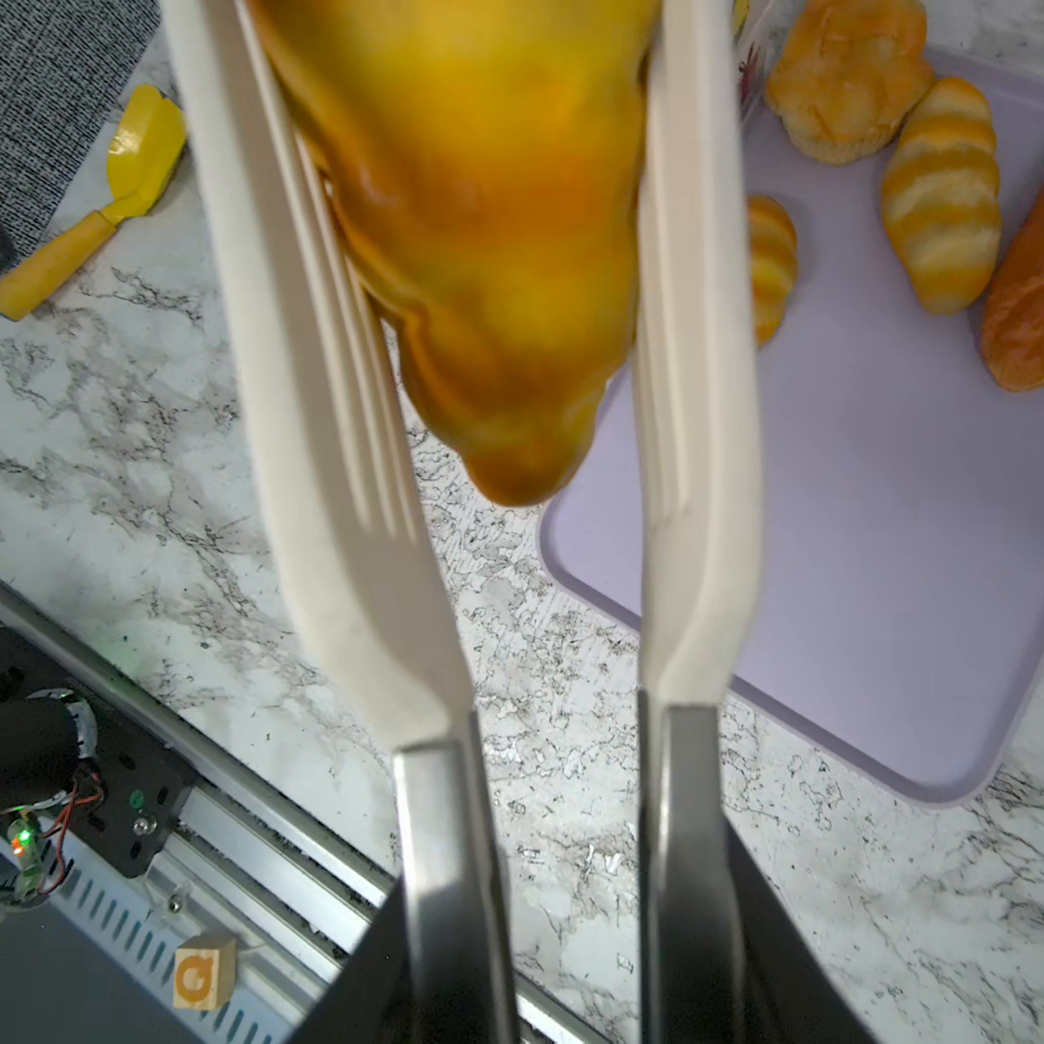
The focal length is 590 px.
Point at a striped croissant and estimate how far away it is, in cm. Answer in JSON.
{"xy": [945, 189], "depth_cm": 31.6}
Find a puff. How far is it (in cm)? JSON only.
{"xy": [845, 80], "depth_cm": 32.5}
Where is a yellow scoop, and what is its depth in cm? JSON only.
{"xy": [131, 171], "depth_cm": 45.4}
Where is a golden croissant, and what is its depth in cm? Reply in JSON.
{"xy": [492, 228], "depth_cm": 7.4}
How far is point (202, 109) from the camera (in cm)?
6.0
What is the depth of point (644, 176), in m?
0.08
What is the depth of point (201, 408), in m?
0.43
